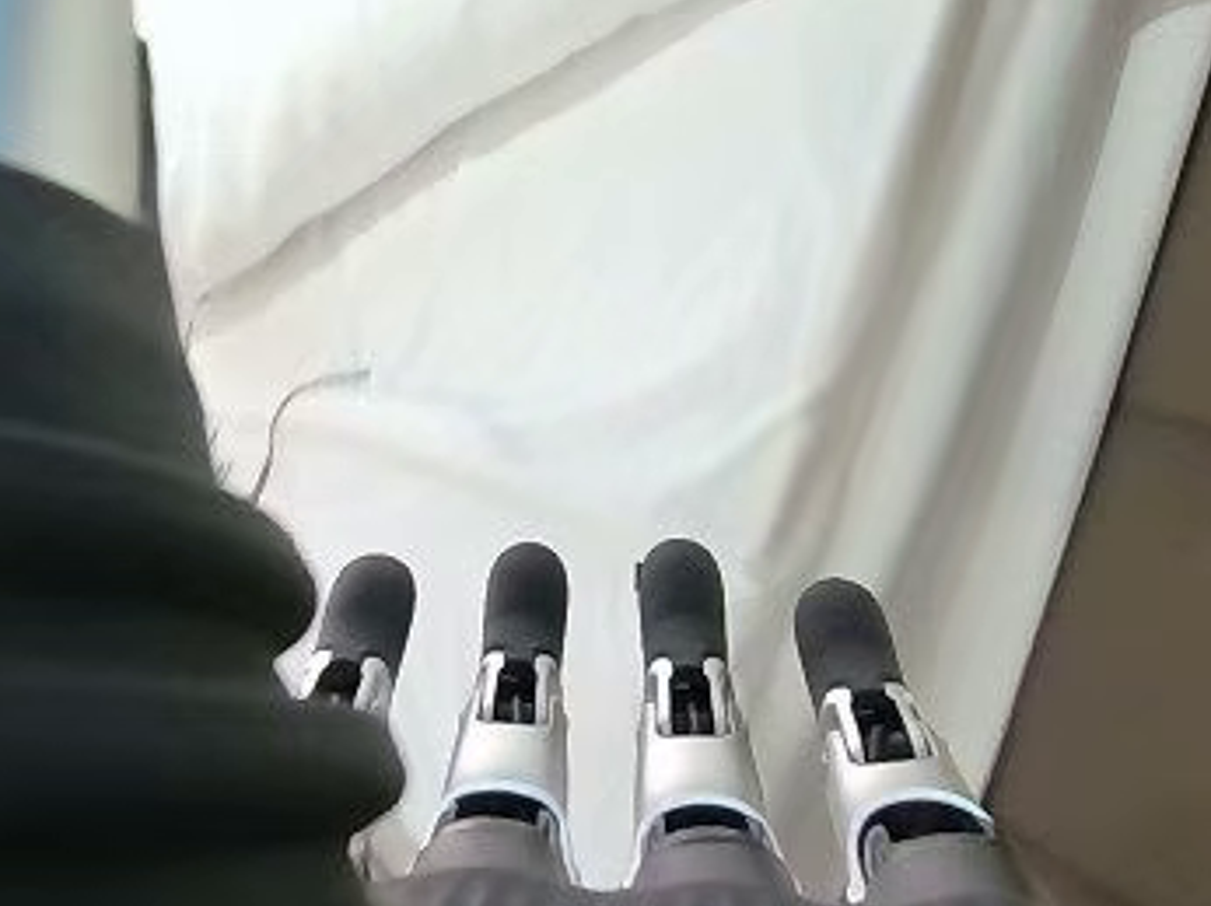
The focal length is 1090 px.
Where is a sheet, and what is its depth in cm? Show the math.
Position in the image: (778, 288)
Edges: (700, 16), (1013, 680)
Size in pixels = √((1013 − 700)² + (680 − 16)²) = 734 px
Actual size ≈ 35.4 cm
Distance from the camera = focal length × actual size / size in pixels = 1090 × 35.4 / 734 = 52.6 cm
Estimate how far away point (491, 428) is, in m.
0.628
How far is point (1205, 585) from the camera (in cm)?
45.7
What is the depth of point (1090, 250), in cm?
49.9
